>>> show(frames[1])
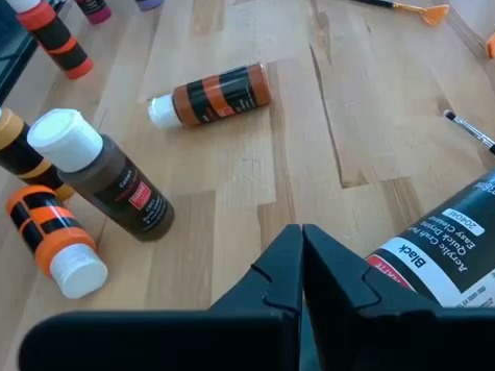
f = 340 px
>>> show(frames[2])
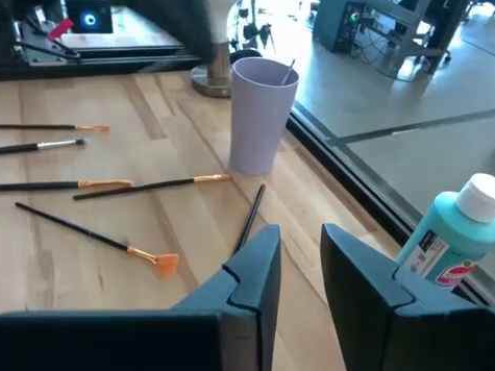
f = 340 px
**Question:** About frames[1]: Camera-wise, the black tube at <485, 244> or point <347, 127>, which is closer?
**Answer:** The black tube at <485, 244>.

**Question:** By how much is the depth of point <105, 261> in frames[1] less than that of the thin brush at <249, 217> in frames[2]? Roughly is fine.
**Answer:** 140 mm.

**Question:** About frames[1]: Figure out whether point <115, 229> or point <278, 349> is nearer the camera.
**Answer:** Point <278, 349>.

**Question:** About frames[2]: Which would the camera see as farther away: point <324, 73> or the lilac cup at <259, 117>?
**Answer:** Point <324, 73>.

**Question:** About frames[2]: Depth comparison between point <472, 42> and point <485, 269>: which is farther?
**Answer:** Point <472, 42>.

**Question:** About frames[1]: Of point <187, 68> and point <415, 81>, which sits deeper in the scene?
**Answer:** Point <187, 68>.

